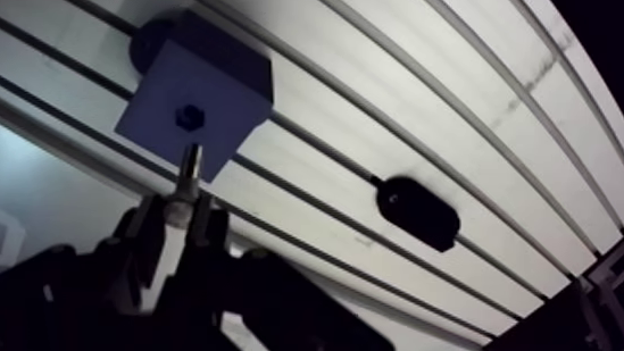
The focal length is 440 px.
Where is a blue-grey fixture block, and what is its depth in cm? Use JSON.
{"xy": [201, 102], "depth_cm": 26.0}
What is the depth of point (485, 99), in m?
0.330
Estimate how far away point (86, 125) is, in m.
0.350
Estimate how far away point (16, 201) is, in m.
0.384
